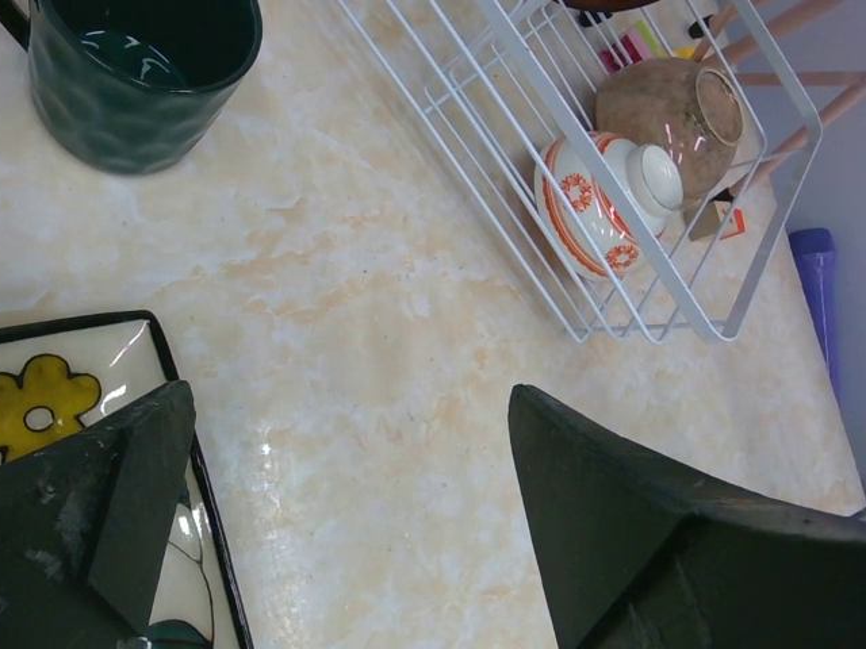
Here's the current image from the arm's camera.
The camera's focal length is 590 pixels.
[request] To get the teal mug @ <140, 61> more centred, should the arm rotate the camera a bit right?
a) no b) yes
[reply] a)
[request] To move the teal mug @ <140, 61> away from the middle of the image, do I slide it right or left?
a) left b) right
[reply] a)
